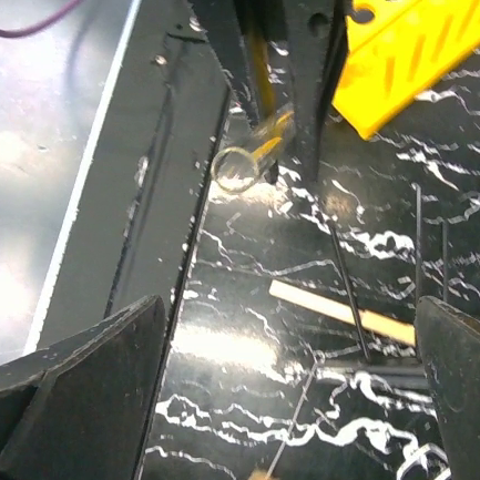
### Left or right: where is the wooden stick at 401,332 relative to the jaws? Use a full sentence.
In this image, the wooden stick at 401,332 sits on the gripper's right.

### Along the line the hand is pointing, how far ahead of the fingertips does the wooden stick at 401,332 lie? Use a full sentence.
Only counting the approach direction, the wooden stick at 401,332 is forward of the fingertip plane by 10.7 cm.

